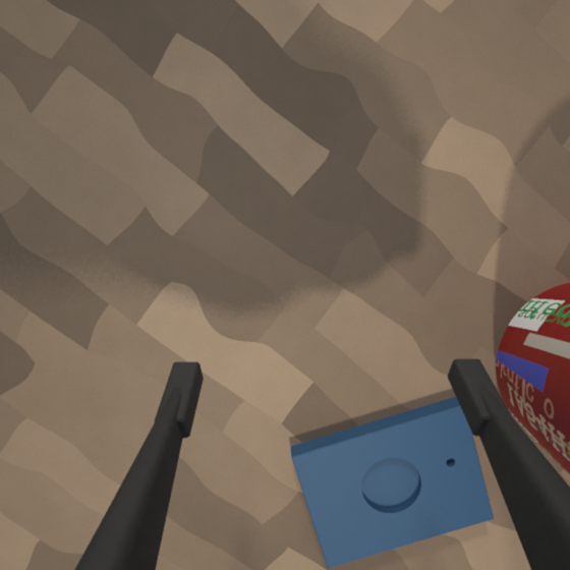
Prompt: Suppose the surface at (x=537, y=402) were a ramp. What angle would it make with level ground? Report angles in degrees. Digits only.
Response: 83

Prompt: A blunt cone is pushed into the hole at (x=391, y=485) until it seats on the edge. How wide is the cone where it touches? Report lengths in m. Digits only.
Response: 0.029

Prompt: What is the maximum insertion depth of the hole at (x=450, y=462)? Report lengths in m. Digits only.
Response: 0.003

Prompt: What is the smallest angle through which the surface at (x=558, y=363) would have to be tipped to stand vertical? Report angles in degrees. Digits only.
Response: 6

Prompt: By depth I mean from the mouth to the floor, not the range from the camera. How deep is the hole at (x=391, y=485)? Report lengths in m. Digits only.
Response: 0.003

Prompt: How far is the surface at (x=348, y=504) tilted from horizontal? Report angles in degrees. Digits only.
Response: 0

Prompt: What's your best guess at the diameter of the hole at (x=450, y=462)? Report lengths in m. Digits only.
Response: 0.004

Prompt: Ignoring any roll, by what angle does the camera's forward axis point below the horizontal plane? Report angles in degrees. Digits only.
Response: 83

